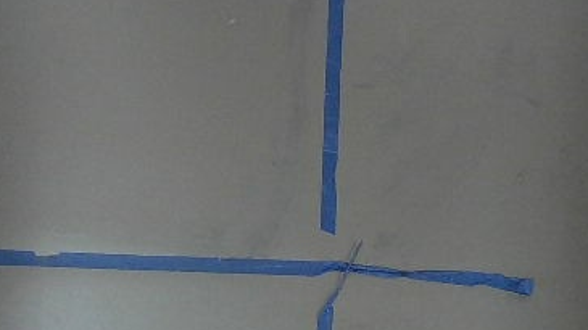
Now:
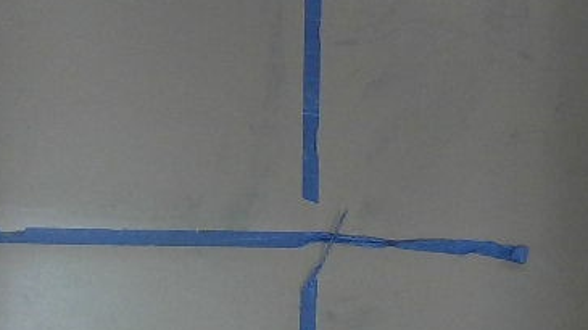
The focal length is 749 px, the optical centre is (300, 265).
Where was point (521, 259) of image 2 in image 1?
[527, 292]
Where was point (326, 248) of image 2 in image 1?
[342, 277]
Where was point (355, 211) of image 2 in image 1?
[369, 243]
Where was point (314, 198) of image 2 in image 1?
[332, 230]
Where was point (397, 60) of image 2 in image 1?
[411, 103]
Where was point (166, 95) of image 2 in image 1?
[195, 131]
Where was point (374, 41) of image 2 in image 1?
[390, 84]
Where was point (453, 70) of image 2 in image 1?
[463, 112]
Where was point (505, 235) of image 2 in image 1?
[511, 269]
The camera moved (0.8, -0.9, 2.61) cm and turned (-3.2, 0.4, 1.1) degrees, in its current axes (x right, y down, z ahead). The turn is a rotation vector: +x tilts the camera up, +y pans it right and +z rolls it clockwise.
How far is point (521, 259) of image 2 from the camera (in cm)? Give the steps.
Match in image 1: (527, 292)
Lens distortion: small
With the camera's turn undone = (527, 292) rotated by (3.2, -0.4, -1.1) degrees = (521, 246)
Parallax in y = 246 - 259 = -13 px
Pixels from centre = 246 - 265 = -19 px
Depth = (focal length · move down - pixels from centre · move ahead) / parallax = (749 · (-0.9) - (-19) · 2.61) / (-13) = (-674.1 - (-49.59)) / (-13) = -624.51 / (-13) = 48.0 cm
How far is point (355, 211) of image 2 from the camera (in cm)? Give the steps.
Match in image 1: (369, 243)
Lens distortion: small
With the camera's turn undone = (369, 243) rotated by (3.2, -0.4, -1.1) degrees = (363, 200)
Parallax in y = 200 - 211 = -11 px
Pixels from centre = 200 - 265 = -65 px
Depth = (focal length · move down - pixels from centre · move ahead) / parallax = (749 · (-0.9) - (-65) · 2.61) / (-11) = (-674.1 - (-169.65)) / (-11) = -504.45 / (-11) = 45.9 cm
